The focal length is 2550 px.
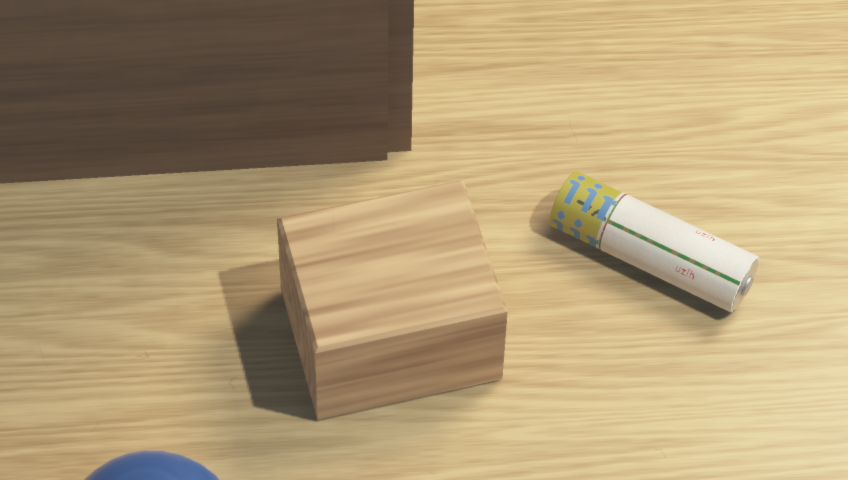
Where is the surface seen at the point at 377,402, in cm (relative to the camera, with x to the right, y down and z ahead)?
(-1.5, 5.3, 83.9)

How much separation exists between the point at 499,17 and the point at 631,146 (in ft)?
0.243

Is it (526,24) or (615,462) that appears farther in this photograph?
(526,24)

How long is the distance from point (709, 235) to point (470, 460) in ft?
0.371

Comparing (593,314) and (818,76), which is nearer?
(593,314)

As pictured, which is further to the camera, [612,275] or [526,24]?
[526,24]

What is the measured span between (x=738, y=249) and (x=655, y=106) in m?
0.080

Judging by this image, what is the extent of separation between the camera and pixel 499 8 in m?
0.940

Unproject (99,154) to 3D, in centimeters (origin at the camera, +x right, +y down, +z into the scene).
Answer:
(-11.2, -3.0, 88.3)

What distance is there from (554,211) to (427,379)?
78mm

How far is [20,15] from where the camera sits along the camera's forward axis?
32.21 inches

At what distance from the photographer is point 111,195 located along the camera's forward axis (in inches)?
35.03

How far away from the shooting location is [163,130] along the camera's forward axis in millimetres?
875

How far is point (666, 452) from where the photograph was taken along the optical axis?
835mm

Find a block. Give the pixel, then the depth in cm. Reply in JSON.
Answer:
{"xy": [391, 299], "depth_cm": 81.4}

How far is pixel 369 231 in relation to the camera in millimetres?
829

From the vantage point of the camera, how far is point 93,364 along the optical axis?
0.851 metres

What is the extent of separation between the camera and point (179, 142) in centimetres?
88.1
